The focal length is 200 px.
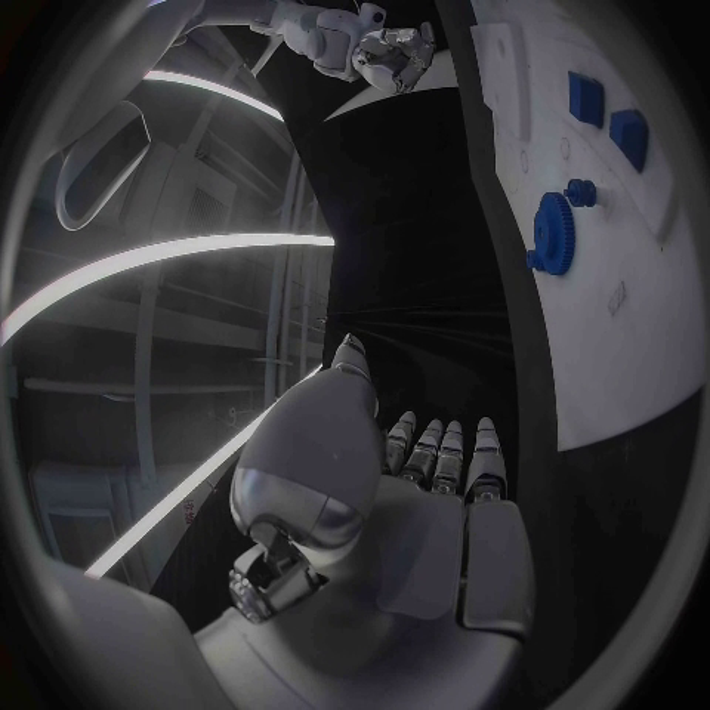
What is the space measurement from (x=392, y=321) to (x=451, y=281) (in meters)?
0.45

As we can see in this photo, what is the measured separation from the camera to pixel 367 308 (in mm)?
1503

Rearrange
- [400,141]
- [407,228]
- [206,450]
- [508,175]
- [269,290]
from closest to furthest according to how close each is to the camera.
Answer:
[508,175], [400,141], [407,228], [206,450], [269,290]

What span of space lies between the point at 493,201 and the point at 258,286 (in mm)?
2802

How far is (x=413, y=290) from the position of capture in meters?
1.31

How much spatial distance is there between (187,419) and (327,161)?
8.095 feet

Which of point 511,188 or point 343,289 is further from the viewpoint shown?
point 343,289

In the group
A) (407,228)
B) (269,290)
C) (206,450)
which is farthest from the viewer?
(269,290)

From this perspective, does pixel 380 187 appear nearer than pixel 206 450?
Yes

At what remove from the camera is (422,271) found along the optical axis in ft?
4.25

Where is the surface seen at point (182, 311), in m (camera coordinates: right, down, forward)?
(-1.892, -0.397, 1.660)

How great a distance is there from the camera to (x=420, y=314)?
124.4 centimetres

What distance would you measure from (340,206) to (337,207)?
34 millimetres

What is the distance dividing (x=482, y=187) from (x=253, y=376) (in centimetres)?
273.6

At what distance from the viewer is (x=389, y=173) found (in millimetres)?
1210

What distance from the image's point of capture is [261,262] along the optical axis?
8.301 feet

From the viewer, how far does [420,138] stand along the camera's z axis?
957 mm

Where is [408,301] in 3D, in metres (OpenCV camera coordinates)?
(0.357, -0.307, 1.314)

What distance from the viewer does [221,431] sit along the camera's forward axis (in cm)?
204.8

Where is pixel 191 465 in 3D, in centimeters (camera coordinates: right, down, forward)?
(-189.1, 99.3, 169.1)

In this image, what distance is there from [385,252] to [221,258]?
77.40 inches

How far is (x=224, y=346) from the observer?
2104 mm

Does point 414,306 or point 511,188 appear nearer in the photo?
point 511,188
